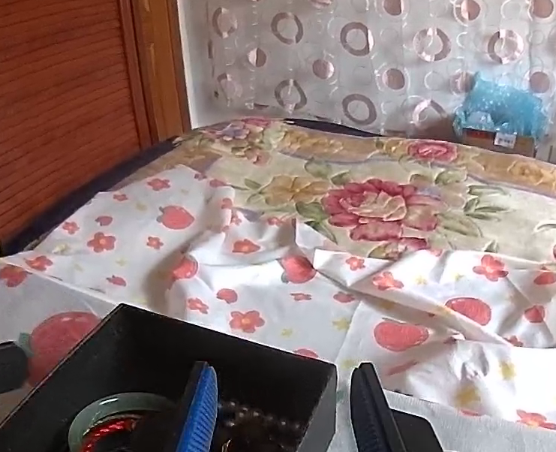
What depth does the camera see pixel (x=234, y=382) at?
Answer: 0.225 meters
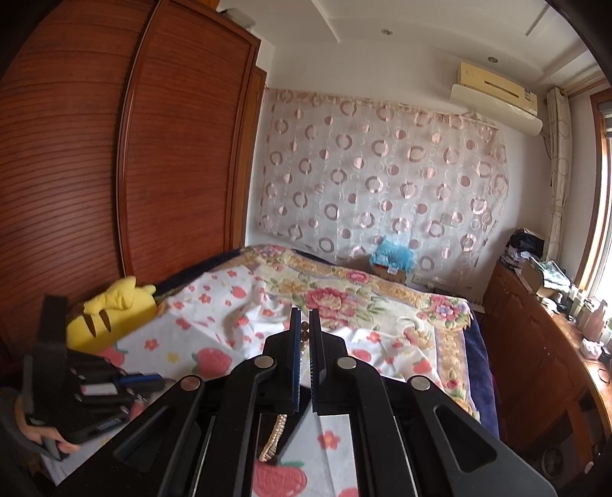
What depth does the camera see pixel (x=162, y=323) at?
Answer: 0.457 meters
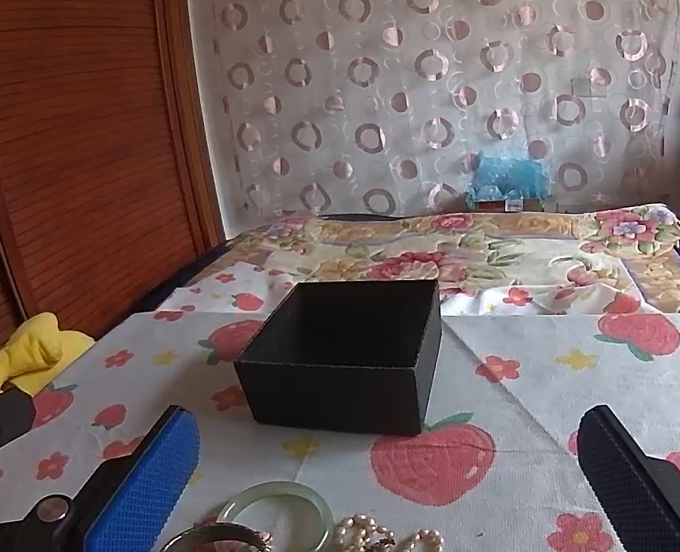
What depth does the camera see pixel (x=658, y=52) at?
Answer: 1.543 meters
